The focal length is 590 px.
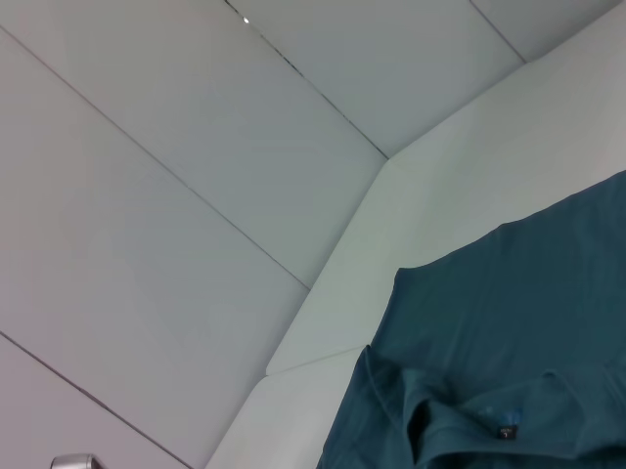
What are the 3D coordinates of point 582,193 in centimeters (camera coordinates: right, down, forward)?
(26.8, -4.4, 60.7)

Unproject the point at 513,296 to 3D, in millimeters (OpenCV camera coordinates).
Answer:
(187, 58, 575)

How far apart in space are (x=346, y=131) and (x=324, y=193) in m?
0.160

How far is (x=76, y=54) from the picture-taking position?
100.9 cm

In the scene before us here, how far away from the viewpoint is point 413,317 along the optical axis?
70.7cm

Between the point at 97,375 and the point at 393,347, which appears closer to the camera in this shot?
the point at 393,347

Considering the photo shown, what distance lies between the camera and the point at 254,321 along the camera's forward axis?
106.8 cm

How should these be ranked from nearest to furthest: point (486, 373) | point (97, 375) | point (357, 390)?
1. point (486, 373)
2. point (357, 390)
3. point (97, 375)

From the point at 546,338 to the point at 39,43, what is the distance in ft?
2.966

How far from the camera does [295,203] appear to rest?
117.2cm

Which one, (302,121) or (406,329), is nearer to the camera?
(406,329)

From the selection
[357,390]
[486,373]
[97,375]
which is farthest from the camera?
[97,375]

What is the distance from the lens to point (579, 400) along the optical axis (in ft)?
1.373

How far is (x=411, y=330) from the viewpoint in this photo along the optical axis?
688 mm

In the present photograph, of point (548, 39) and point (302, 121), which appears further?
point (302, 121)

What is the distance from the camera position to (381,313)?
799 mm

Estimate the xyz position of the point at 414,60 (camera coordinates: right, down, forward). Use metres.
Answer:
(0.178, -0.330, 1.109)

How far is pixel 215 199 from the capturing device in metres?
1.083

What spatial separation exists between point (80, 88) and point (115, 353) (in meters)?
0.444

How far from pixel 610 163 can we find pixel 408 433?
0.348 m

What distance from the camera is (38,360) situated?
34.72 inches

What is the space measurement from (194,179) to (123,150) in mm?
128

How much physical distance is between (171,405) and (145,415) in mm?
43
